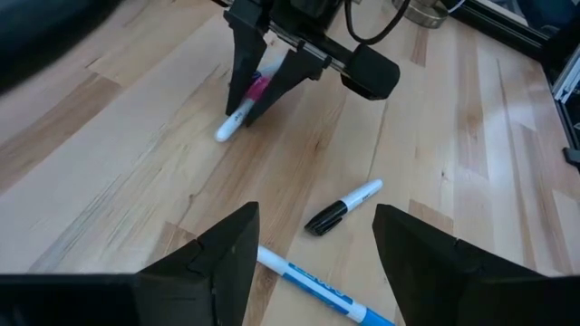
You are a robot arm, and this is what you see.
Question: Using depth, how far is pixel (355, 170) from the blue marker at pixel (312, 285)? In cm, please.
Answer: 11.5 cm

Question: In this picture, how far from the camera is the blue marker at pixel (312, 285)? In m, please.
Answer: 0.191 m

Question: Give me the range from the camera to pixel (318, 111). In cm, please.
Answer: 29.5 cm

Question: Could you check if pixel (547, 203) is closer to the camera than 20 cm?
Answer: no

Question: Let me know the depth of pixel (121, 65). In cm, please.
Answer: 25.3 cm

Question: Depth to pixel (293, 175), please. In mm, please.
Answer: 245 mm

